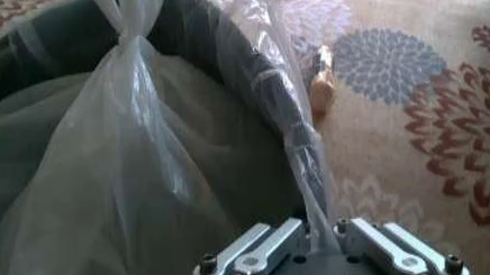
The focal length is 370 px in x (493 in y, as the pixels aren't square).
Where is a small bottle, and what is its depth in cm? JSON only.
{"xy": [321, 93], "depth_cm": 91.5}
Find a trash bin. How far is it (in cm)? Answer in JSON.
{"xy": [72, 33], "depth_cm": 21.3}
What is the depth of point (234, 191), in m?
0.18
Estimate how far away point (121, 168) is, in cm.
15.5
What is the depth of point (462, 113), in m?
0.94
